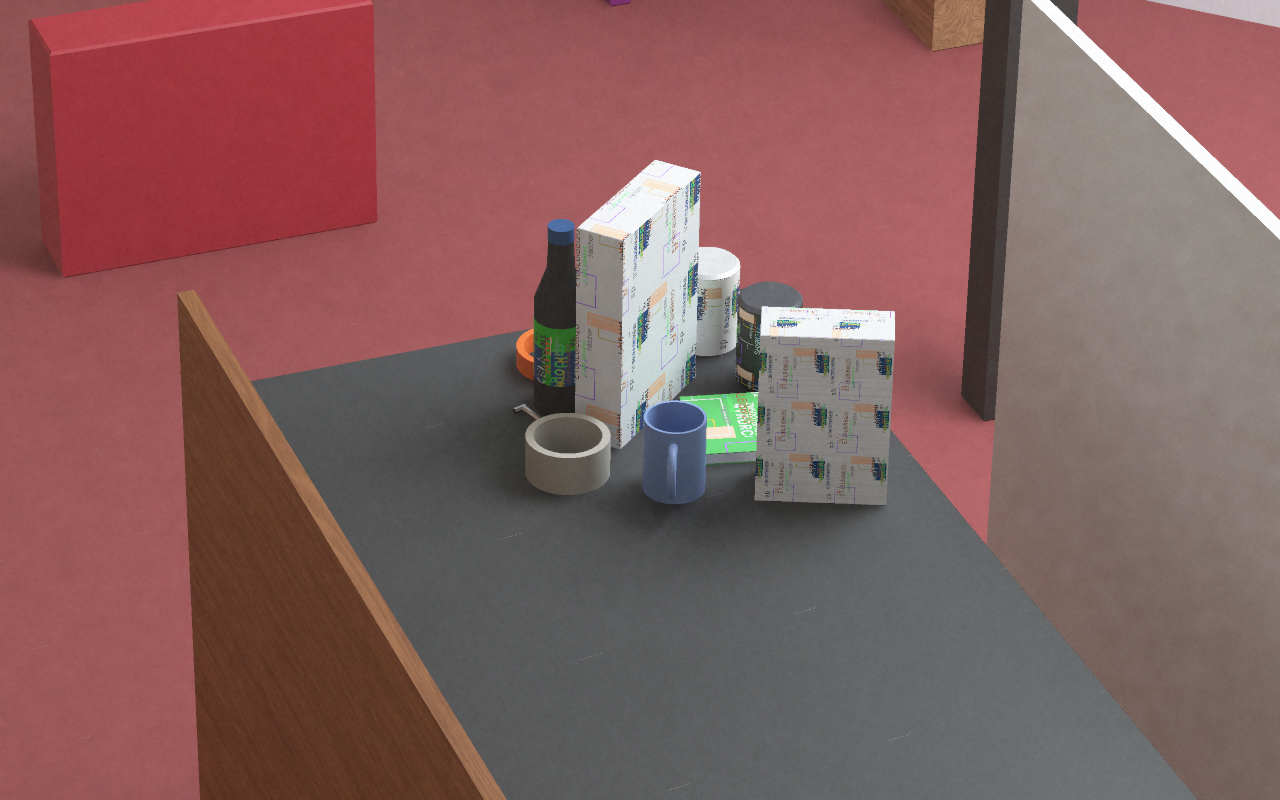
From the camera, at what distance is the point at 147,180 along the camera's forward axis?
6.776 metres

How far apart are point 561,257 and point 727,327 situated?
277mm

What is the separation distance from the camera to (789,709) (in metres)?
4.551

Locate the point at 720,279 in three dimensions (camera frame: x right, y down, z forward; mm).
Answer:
(92, -138, 5085)

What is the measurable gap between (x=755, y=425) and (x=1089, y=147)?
52.5 cm

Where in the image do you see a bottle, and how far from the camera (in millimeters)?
(556, 324), 4963 millimeters

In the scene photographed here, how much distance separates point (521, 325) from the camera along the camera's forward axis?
22.017ft

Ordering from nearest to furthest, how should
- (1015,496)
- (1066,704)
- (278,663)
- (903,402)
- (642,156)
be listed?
(1066,704), (278,663), (1015,496), (903,402), (642,156)

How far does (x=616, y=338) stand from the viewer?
4.896 meters

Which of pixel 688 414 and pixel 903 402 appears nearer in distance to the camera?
pixel 688 414

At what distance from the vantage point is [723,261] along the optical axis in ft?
16.768

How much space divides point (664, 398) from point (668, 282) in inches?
5.90

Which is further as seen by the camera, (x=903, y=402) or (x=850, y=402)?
(x=903, y=402)

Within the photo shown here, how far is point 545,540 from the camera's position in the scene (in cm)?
481.1

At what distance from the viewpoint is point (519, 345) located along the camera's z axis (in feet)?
16.770

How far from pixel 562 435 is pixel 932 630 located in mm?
519

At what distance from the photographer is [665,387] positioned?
5.035 meters

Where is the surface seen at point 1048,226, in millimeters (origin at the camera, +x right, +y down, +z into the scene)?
(484, -206, 5284)
